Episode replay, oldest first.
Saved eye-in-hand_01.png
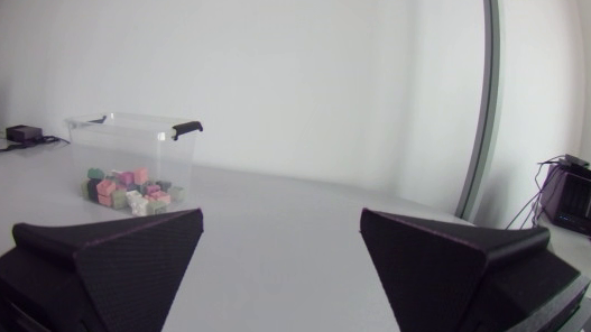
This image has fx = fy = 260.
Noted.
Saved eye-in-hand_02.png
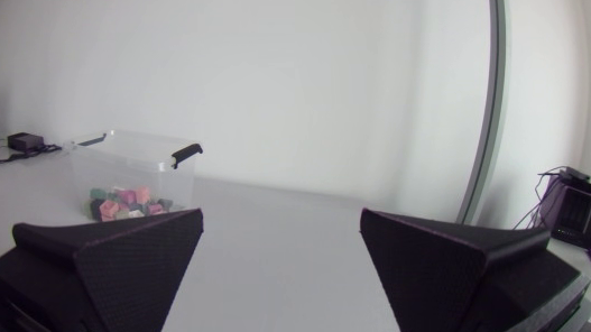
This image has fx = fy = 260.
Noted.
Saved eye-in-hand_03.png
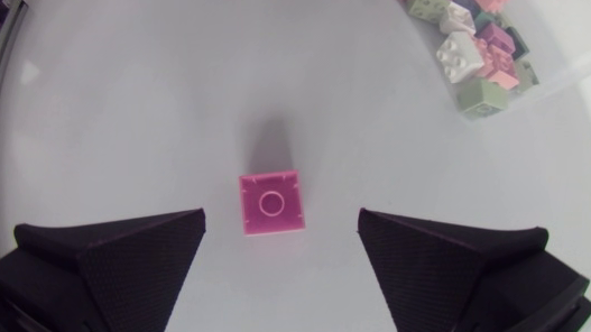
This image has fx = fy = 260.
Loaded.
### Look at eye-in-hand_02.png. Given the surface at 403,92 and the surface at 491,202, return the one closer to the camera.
surface at 403,92

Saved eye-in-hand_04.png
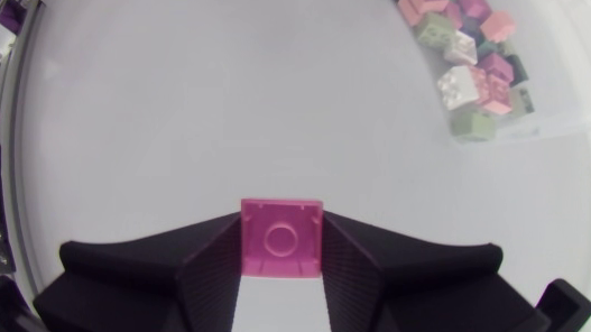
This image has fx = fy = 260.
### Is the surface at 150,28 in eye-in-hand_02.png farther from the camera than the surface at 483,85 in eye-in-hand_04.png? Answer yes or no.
yes

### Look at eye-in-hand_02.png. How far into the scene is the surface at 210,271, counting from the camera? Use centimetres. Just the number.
39.7

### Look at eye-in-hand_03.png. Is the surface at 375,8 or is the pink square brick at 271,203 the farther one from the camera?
surface at 375,8

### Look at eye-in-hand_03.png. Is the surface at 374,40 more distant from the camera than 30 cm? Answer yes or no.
no

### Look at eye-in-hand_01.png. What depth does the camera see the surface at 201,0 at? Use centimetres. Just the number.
66.5

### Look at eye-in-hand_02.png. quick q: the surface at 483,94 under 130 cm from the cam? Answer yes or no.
yes

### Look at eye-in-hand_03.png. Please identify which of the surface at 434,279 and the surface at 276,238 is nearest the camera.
surface at 434,279

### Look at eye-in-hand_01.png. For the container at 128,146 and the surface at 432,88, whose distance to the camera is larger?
surface at 432,88

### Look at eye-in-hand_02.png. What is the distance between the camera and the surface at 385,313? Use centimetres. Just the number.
34.8

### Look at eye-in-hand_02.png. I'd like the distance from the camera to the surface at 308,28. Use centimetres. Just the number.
69.1

